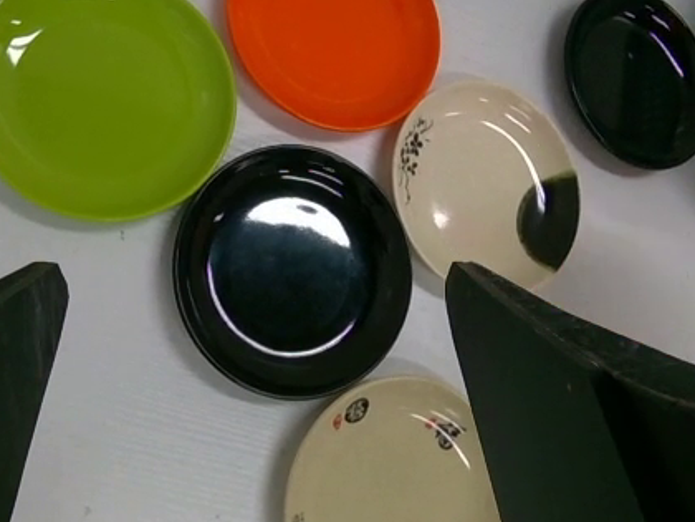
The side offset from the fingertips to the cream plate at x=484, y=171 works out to 0.15 meters right.
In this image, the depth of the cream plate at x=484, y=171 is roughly 0.45 meters.
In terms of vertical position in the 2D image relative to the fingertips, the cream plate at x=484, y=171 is further up.
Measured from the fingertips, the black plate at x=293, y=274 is 0.24 meters away.
